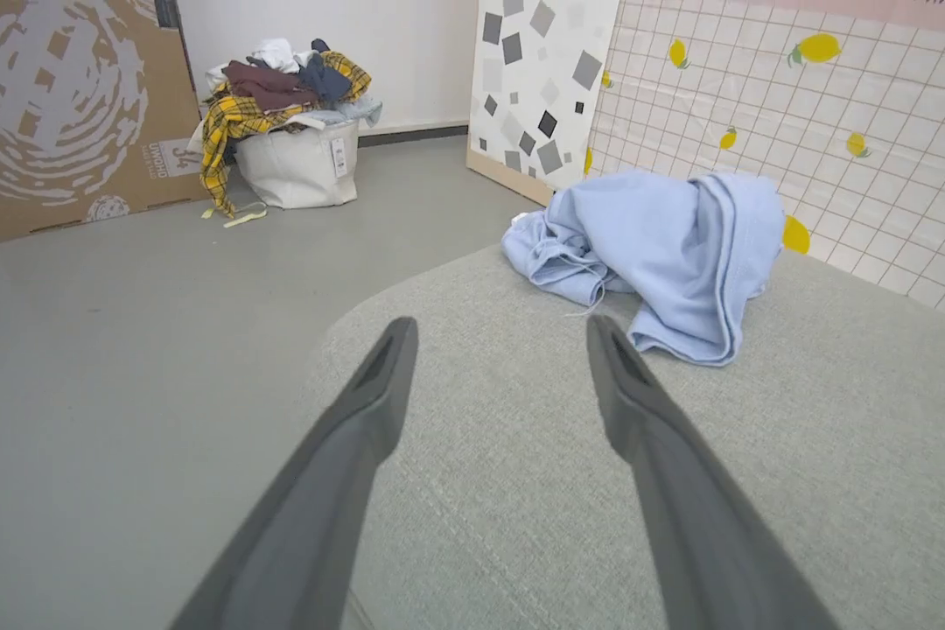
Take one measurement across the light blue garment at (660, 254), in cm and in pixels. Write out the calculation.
Physical size ≈ 20.2 cm
Endpoints: (517, 221), (767, 279)
Apparent size = √((767 − 517)² + (279 − 221)²) = 257 px
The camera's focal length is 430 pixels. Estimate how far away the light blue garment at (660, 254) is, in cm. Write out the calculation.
Depth = focal length × physical size ÷ apparent size = 430 × 20.2 ÷ 257 = 33.8 cm
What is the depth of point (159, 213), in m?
1.189
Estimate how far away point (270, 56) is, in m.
1.048
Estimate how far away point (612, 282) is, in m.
0.348
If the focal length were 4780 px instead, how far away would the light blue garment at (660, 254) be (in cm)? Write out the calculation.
Depth = focal length × physical size ÷ apparent size = 4780 × 20.2 ÷ 257 = 375.7 cm
